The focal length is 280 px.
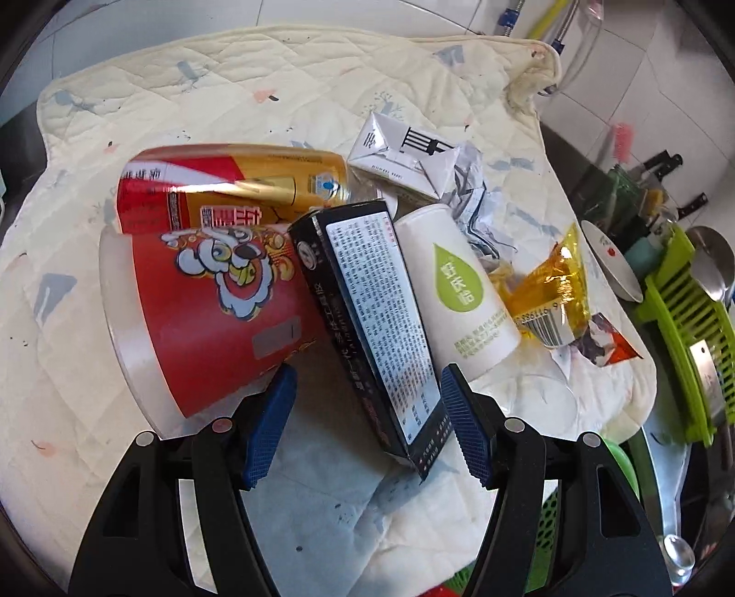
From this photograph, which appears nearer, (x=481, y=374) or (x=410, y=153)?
(x=481, y=374)

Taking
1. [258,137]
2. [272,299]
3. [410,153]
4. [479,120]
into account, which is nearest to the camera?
[272,299]

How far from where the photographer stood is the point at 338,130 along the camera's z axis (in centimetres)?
29.1

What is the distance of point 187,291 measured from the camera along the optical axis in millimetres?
75

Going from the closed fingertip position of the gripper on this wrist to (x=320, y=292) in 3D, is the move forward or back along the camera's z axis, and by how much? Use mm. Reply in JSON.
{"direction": "back", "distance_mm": 31}

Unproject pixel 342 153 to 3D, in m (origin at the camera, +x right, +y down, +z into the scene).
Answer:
(-0.031, -0.161, 0.289)

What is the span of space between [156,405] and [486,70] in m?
0.457

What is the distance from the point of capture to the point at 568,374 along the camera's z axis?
0.645 ft

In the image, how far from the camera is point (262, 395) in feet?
0.292

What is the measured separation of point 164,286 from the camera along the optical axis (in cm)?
7.0

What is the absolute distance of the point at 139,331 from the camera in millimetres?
61

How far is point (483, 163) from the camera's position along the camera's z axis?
347 mm

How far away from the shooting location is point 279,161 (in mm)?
135

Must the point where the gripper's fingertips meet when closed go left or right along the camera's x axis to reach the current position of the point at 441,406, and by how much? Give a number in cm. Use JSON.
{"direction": "right", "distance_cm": 3.6}

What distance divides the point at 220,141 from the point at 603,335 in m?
0.396

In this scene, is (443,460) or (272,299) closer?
(272,299)

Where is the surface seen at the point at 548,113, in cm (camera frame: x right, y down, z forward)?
(44.1, -45.3, 48.6)

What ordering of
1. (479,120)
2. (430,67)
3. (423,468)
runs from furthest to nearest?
(479,120) > (430,67) > (423,468)

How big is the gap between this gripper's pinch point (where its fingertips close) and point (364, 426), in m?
0.033

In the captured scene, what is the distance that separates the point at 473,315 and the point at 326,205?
0.095 metres

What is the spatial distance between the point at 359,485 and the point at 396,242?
0.116 metres

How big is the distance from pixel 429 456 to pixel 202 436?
0.104 m

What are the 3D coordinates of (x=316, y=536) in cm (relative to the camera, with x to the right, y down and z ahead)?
(-2.5, 11.2, 9.5)

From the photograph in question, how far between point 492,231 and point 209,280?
21.0 cm

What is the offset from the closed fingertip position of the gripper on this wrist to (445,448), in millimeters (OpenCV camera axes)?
(42, 50, 7)

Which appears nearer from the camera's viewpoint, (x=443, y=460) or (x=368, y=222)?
(x=368, y=222)

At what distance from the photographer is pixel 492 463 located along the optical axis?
6.2 centimetres
